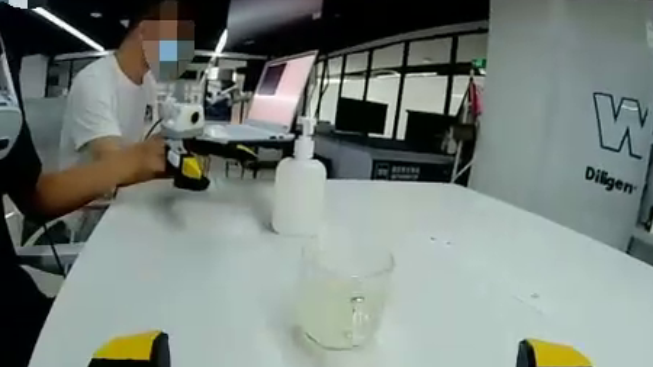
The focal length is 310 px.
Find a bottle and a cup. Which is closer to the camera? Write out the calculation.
Bottle: pixel (296, 199), depth ~ 48.2 cm
Cup: pixel (344, 282), depth ~ 22.0 cm
Compare the depths: 22.0 < 48.2
Answer: cup
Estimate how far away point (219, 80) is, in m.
4.305
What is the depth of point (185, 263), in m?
0.344
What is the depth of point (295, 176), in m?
0.474
